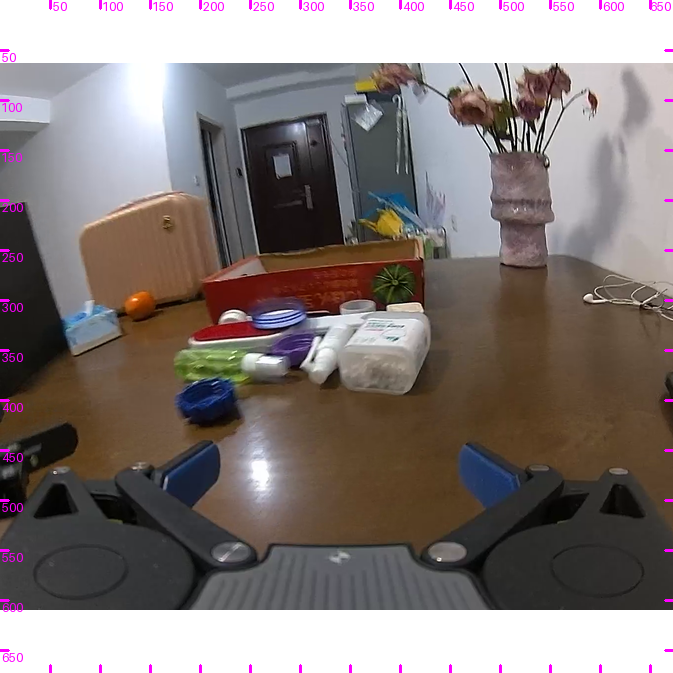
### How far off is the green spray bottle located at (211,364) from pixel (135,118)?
Approximately 319.9 cm.

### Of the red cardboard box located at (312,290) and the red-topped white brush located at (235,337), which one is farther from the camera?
The red cardboard box is further.

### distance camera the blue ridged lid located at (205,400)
Somewhere near 29.6 cm.

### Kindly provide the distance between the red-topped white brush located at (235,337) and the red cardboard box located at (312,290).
It comes to 13.3 cm.

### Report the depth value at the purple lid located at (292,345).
That's 38.3 cm.

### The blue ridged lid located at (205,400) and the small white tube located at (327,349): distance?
I get 12.2 cm.

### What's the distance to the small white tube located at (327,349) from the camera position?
About 34.7 cm from the camera.

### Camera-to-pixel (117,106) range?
It's about 233.0 cm away.

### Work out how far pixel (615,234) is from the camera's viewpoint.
It's roughly 59.2 cm from the lens.

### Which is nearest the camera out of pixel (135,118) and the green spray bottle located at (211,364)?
Looks like the green spray bottle located at (211,364).

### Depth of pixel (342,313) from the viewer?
Around 45.7 cm.

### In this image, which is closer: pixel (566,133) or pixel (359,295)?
Pixel (359,295), it seems.

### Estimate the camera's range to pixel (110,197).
262.5 cm from the camera.

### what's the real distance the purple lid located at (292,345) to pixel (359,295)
I get 14.9 cm.

